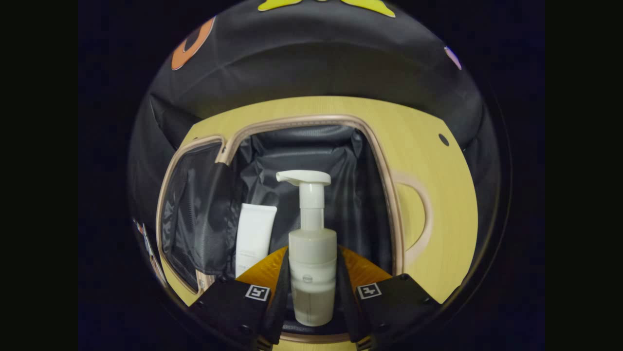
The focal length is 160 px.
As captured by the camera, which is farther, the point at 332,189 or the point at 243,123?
the point at 243,123

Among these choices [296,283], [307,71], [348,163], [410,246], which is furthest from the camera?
[307,71]

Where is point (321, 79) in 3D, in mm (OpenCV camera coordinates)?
(25, -337, 373)

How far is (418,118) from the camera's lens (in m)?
0.357

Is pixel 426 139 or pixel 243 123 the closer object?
pixel 426 139

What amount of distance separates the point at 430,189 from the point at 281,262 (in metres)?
0.296

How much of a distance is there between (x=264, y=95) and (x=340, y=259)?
55.3 centimetres

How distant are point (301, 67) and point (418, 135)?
39.2 centimetres

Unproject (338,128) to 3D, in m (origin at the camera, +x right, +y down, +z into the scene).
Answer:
(0.045, -0.098, 0.254)

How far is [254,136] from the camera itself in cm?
26.4

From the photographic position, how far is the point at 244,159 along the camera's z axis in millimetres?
270

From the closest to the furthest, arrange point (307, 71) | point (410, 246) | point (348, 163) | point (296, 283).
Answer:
point (296, 283) → point (410, 246) → point (348, 163) → point (307, 71)

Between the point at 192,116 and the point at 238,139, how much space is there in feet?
1.843

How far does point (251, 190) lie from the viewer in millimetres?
270

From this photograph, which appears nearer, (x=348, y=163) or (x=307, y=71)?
(x=348, y=163)

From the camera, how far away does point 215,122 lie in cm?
43.3

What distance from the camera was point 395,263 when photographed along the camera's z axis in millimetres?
127

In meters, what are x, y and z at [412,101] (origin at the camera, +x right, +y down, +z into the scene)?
(0.343, -0.301, 0.381)

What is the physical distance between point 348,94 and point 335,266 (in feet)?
1.643

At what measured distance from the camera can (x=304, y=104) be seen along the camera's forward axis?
15.90 inches

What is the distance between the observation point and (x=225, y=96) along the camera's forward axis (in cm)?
43.2

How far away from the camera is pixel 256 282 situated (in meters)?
0.073

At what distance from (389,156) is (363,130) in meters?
0.097
